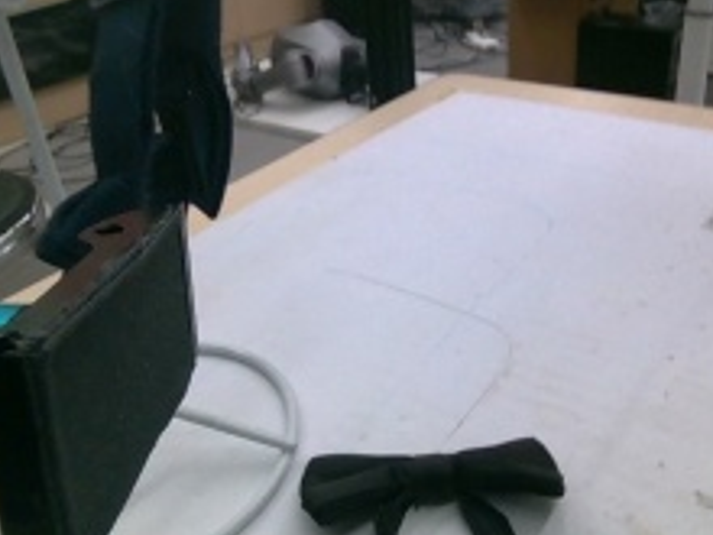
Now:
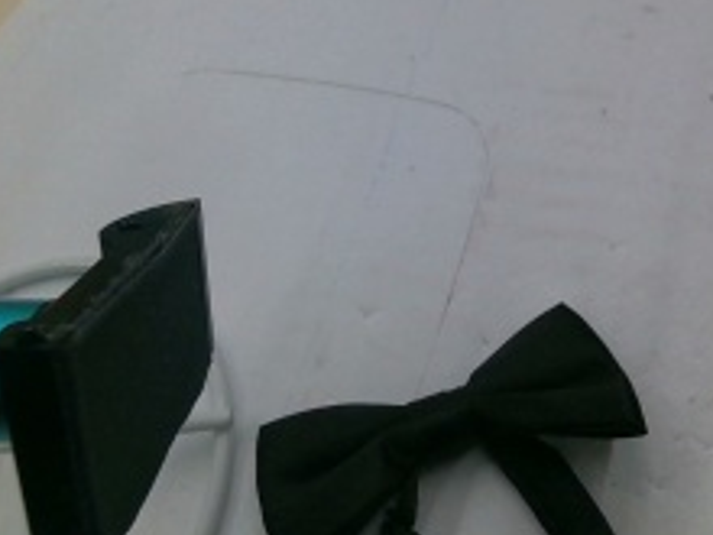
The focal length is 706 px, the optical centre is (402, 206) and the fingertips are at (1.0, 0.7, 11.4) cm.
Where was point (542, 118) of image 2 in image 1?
[553, 343]
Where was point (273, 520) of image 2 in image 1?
[307, 496]
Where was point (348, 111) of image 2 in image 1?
[427, 313]
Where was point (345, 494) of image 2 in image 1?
[360, 485]
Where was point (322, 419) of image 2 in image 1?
[354, 455]
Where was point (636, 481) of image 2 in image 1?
out of view
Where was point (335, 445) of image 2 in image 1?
[358, 464]
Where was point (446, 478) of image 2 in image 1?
[426, 516]
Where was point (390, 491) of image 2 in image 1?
[390, 491]
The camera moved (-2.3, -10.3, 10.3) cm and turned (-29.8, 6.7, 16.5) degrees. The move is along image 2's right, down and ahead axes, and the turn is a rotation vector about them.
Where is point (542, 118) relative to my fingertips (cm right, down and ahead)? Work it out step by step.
Match in image 1: (553, 343)
Lens distortion: small
Corrected for the turn = (553, 343) rotated by (29.8, -6.7, -16.5) degrees = (452, -68)
Parallax in y = -68 − 118 = -186 px
Pixels from centre = -68 − 206 = -274 px
Depth = (focal length × move down − pixels from centre × move ahead) ÷ parallax = (706 × (-10.3) − (-274) × 10.3) ÷ (-186) = (-7271.8 − (-2822.2)) ÷ (-186) = -4449.6 ÷ (-186) = 23.9 cm
Right of the camera = (x − centre x) × depth ÷ focal length = (542 − 402) × 23.9 ÷ 706 = 4.7 cm
Down from the camera = (y − centre y) × depth ÷ focal length = (118 − 206) × 23.9 ÷ 706 = -3.0 cm
Offset = (right, down, depth) − fingertips = (4.7, -3.0, 23.9) − (1.0, 0.7, 11.4) = (3.7, -3.7, 12.5) cm
Would closing now pinch that exact spot? no
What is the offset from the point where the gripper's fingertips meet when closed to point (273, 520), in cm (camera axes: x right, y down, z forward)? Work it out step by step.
Match in image 1: (307, 496)
Lens distortion: small
Corrected for the turn = (307, 496) rotated by (29.8, -6.7, -16.5) degrees = (262, 145)
Parallax in y = 145 − 520 = -375 px
Pixels from centre = 145 − 206 = -61 px
Depth = (focal length × move down − pixels from centre × move ahead) ÷ parallax = (706 × (-10.3) − (-61) × 10.3) ÷ (-375) = (-7271.8 − (-628.3)) ÷ (-375) = -6643.5 ÷ (-375) = 17.7 cm
Right of the camera = (x − centre x) × depth ÷ focal length = (273 − 402) × 17.7 ÷ 706 = -3.2 cm
Down from the camera = (y − centre y) × depth ÷ focal length = (520 − 206) × 17.7 ÷ 706 = 7.9 cm
Offset = (right, down, depth) − fingertips = (-3.2, 7.9, 17.7) − (1.0, 0.7, 11.4) = (-4.2, 7.2, 6.3) cm
Would closing now pinch that exact spot? no
